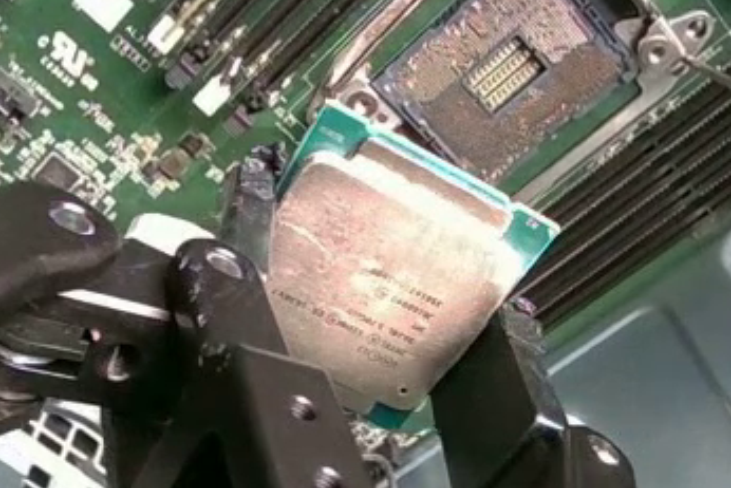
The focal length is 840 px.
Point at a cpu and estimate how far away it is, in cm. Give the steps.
Location: (402, 273)
Endpoints: (274, 213), (479, 331)
Apparent span = √((479 − 274)² + (331 − 213)²) = 237 px
Actual span ≈ 4.2 cm
Distance = focal length × actual span / apparent span = 840 × 4.2 / 237 = 14.9 cm
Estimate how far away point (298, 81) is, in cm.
24.7
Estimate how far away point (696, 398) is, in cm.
23.9
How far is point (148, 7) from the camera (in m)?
0.236
